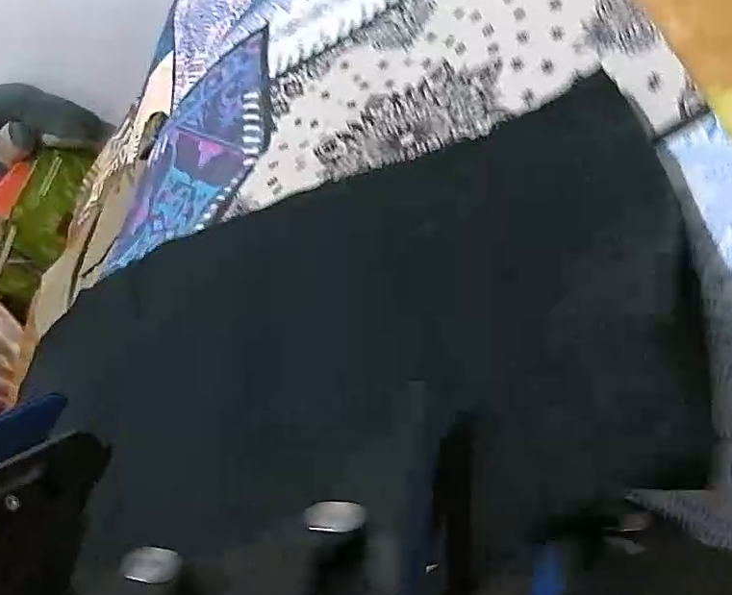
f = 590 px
Q1. If you measured from the camera, how much farther would the spot at pixel (23, 519) be than the spot at pixel (639, 415) in millimetres? Leave out the unit.
A1. 59

Q2. If you measured from the camera, how much farther would the spot at pixel (165, 290) be than the spot at pixel (647, 248) in millimetres? Leave out the unit.
A2. 118

Q3. If you measured from the camera, how much farther would the spot at pixel (12, 49) be than the spot at pixel (564, 485) in millimetres? Leave out the unit.
A3. 1515

